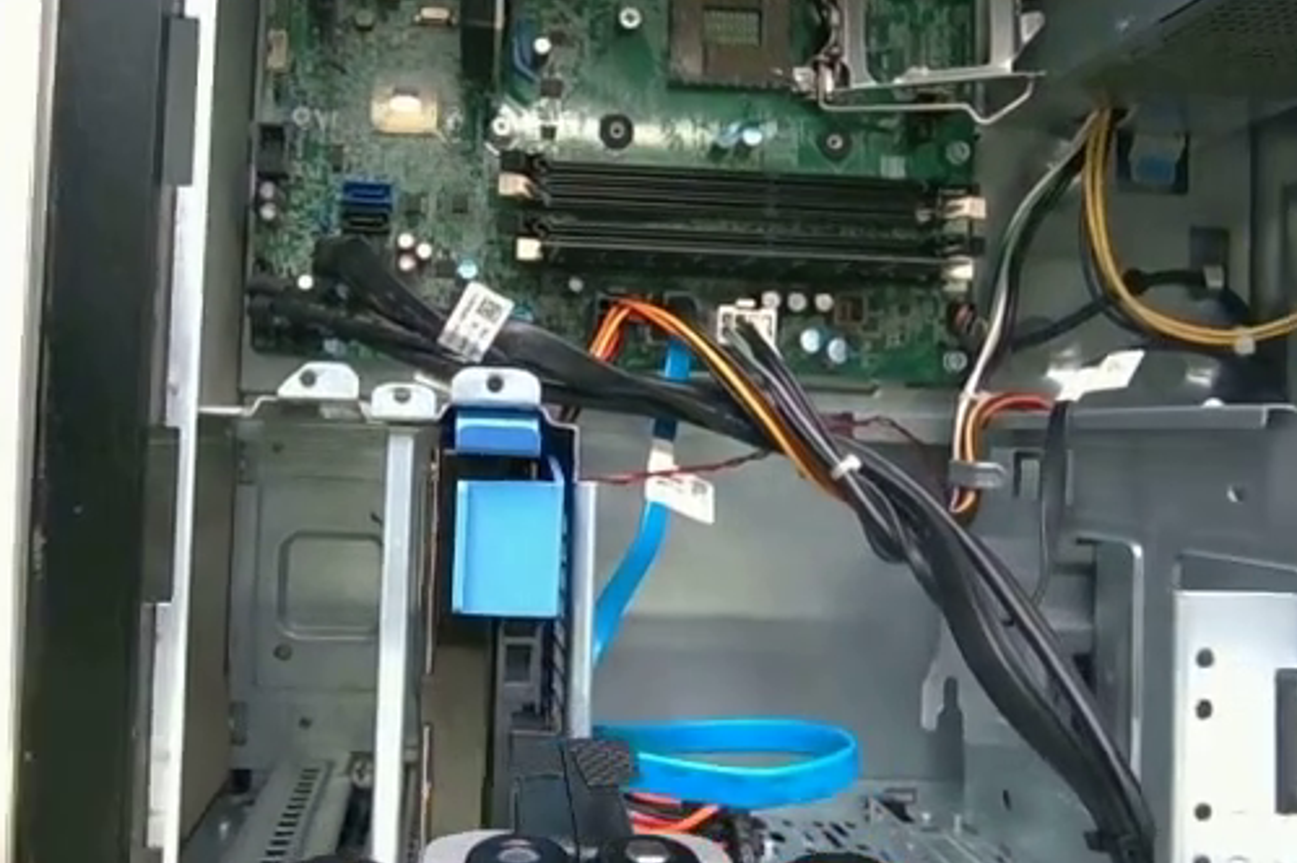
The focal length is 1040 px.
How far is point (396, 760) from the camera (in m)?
0.201
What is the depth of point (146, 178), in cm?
18.3
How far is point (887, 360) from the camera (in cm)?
34.9
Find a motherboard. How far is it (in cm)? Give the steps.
Location: (713, 63)
Edges: (267, 33), (973, 71)
Apparent size = √((973 - 267)² + (71 - 33)²) = 707 px
Real size ≈ 23.1 cm
Depth = focal length × real size / apparent size = 1040 × 23.1 / 707 = 34.0 cm
